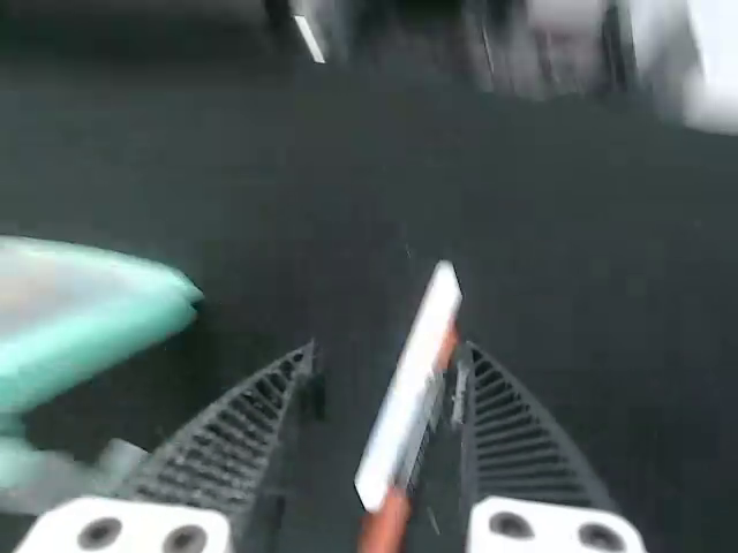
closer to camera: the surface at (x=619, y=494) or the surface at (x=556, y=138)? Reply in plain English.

Of the surface at (x=556, y=138) and the surface at (x=619, y=494), the one nearer the lens is the surface at (x=619, y=494).

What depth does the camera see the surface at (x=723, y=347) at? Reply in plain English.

The image puts the surface at (x=723, y=347) at a depth of 288 mm.

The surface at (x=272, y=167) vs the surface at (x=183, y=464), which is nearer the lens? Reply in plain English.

Of the surface at (x=272, y=167) and the surface at (x=183, y=464), nearest the camera position is the surface at (x=183, y=464).

